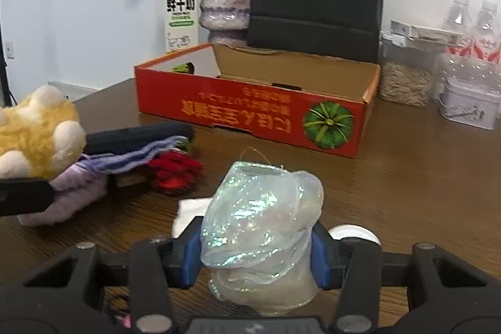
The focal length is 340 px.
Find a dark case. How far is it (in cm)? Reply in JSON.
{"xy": [138, 137], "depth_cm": 31.7}
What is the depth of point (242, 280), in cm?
11.7
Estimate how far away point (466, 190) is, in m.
0.334
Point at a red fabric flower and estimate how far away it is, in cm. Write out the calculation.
Position in the image: (175, 171)
Edges: (165, 151), (185, 191)
Size in the image = √((185 - 165)² + (191 - 151)²) = 45 px
Real size ≈ 4.1 cm
Distance from the camera = focal length × real size / size in the image = 340 × 4.1 / 45 = 31.0 cm
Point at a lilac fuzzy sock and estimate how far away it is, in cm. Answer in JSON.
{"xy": [72, 194], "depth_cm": 26.9}
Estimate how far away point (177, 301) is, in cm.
20.3
